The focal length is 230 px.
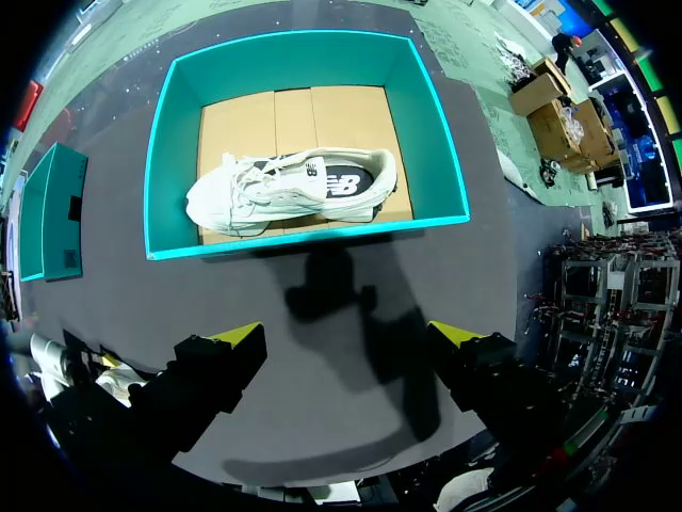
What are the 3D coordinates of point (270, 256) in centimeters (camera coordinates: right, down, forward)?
(-11.5, 1.7, 33.1)

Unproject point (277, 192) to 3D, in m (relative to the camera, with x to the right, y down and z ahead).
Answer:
(-0.072, -0.056, 0.227)

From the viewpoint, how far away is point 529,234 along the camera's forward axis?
137.0cm

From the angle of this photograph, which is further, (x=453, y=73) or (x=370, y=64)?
(x=453, y=73)

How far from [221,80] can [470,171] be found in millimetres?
502

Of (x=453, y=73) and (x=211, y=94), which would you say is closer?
(x=211, y=94)

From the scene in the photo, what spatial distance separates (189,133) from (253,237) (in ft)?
0.691

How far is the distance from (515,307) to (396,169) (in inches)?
16.82

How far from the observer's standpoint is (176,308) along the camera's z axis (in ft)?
0.978

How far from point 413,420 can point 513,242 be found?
456 mm

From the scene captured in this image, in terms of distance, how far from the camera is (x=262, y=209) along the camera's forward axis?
249mm

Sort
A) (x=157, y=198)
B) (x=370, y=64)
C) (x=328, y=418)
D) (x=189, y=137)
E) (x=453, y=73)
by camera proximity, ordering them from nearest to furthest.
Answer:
(x=157, y=198), (x=189, y=137), (x=370, y=64), (x=328, y=418), (x=453, y=73)

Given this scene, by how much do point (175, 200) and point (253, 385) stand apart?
0.324 m

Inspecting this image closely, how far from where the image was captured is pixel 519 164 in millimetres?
1371

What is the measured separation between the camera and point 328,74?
0.311 m

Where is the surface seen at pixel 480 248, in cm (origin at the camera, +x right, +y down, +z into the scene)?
(26.9, 0.5, 39.6)

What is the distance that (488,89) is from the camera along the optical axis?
138.0 cm

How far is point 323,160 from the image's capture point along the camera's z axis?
0.838ft

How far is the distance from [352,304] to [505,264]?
35.4 cm

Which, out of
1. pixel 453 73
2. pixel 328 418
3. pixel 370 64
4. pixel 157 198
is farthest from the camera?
pixel 453 73

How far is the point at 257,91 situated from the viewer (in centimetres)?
31.5

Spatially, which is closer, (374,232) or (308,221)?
(374,232)

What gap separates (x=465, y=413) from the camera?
0.385m
